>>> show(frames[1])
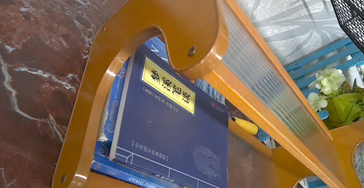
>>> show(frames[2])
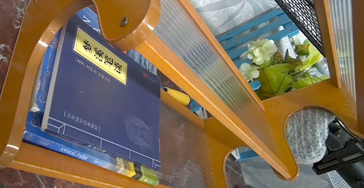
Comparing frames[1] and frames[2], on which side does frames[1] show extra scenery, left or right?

left

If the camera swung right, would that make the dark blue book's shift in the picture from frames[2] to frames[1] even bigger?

no

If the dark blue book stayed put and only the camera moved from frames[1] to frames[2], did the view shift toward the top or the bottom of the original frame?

the bottom

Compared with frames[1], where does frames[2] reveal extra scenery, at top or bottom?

bottom

